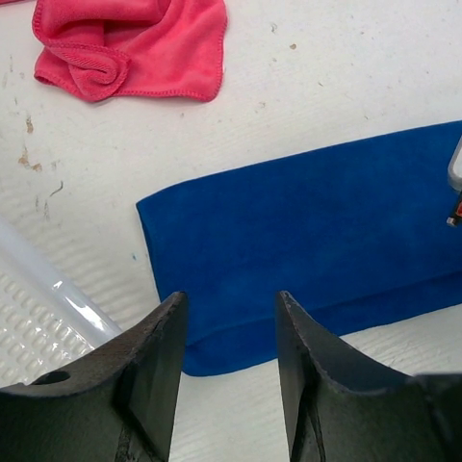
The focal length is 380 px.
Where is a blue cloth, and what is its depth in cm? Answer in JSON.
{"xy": [339, 225], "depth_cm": 32.2}
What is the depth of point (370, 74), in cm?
35.9
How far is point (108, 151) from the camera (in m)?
0.330
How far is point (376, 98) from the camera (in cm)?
35.4
